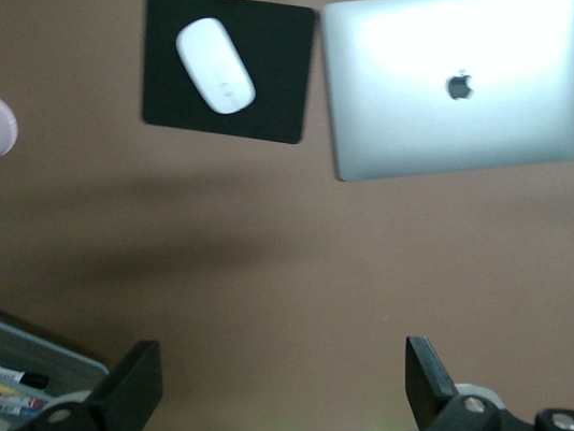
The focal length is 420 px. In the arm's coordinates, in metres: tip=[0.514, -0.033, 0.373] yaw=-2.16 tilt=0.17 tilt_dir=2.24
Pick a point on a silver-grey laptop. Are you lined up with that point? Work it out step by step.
Silver-grey laptop: at (457, 78)
Spot straight below the gripper: (319, 164)
Error right in the picture ≈ 0.166 m
Error up in the picture ≈ 0.103 m
Picture right, in the arm's axes = (cos(yaw), sin(yaw)) = (cos(-2.16), sin(-2.16)) = (-0.556, -0.831)
Picture up, in the arm's axes = (-sin(yaw), cos(yaw)) = (0.831, -0.556)
Move = error right × picture right + error up × picture up = 0.166 × (-0.556, -0.831) + 0.103 × (0.831, -0.556) = (-0.007, -0.195) m
New position = tip + move = (0.514, -0.033) + (-0.007, -0.195) = (0.507, -0.228) m
Length of the move = √((-0.007)² + (-0.195)²) = 0.195 m
Lined up (within 0.02 m)? 0.195 ≥ 0.02, so no
